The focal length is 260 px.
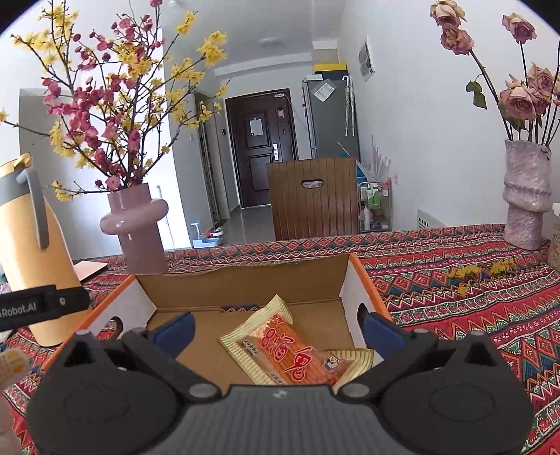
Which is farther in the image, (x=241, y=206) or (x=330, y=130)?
(x=241, y=206)

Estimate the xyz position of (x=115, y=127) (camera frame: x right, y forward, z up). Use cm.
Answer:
(-26.0, 31.3, 19.7)

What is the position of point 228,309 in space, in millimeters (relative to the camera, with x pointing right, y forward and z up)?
(-76, 368, -82)

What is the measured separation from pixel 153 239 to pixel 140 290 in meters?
0.148

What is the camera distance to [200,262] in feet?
1.872

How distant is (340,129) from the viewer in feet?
8.759

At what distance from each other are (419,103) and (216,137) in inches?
125.85

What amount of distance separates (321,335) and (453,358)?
0.794 feet

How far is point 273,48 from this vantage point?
3073 mm

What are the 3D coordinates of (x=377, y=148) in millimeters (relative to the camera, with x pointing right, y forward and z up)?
(842, 2031, 906)

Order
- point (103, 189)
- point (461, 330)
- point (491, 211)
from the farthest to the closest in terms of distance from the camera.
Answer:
point (491, 211), point (103, 189), point (461, 330)

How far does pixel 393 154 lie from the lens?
1672 millimetres

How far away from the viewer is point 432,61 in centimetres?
79.8

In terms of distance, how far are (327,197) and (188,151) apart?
7.954 ft

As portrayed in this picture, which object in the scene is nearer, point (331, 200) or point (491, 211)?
point (491, 211)

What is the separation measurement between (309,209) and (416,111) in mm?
854

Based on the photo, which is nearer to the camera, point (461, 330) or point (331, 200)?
point (461, 330)

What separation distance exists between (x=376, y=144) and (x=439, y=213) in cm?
120.5

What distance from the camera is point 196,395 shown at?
2.11 inches

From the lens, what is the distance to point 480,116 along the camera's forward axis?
24.53 inches

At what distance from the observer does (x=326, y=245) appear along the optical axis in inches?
22.19

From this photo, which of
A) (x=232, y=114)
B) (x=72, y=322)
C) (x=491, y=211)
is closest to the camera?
(x=72, y=322)

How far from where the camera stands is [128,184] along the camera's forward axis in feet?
1.390
